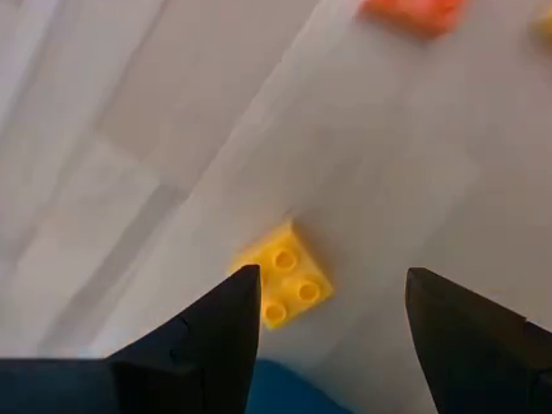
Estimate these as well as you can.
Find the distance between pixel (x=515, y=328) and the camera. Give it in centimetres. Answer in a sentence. I'd estimate 6.9 centimeters.
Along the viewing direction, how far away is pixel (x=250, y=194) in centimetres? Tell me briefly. Depth: 17.7 centimeters.
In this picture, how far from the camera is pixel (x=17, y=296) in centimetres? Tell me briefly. 19.4 centimeters.
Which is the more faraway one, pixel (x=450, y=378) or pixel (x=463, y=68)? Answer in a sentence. It's pixel (x=463, y=68).
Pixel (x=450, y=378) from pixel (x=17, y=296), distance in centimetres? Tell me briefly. Around 19.4 centimeters, point to point.
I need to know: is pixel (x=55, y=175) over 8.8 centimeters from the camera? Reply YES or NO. YES
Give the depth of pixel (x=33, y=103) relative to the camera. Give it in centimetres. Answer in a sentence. Pixel (x=33, y=103) sits about 17.2 centimeters away.
